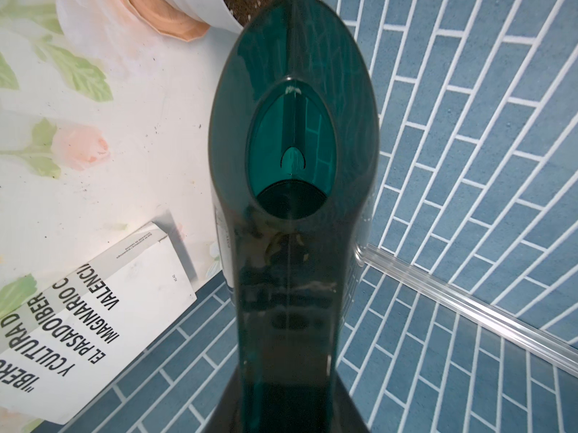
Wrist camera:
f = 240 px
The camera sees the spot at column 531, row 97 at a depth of 361 millimeters.
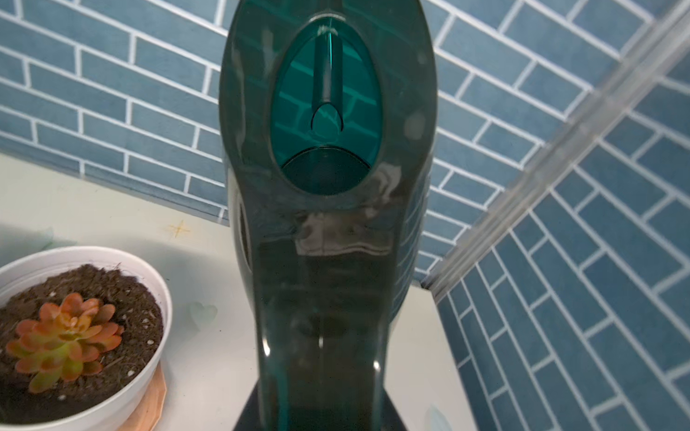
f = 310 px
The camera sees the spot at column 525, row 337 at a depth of 491 millimeters.
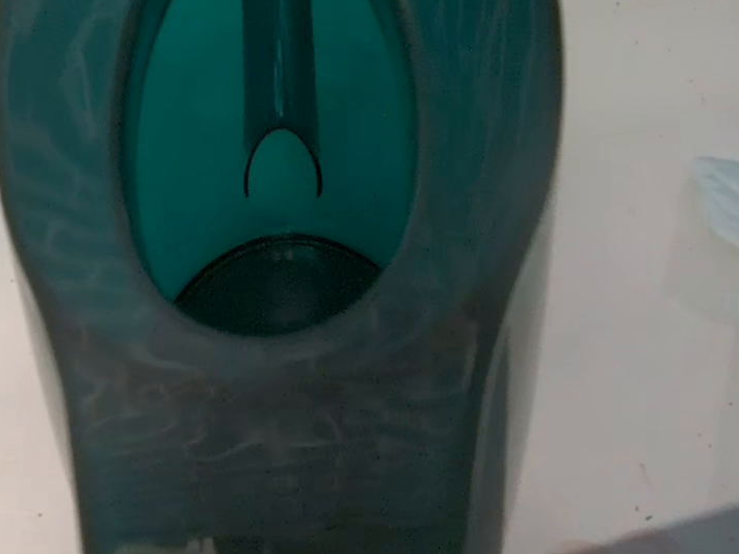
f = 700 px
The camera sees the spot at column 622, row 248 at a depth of 271 millimeters.
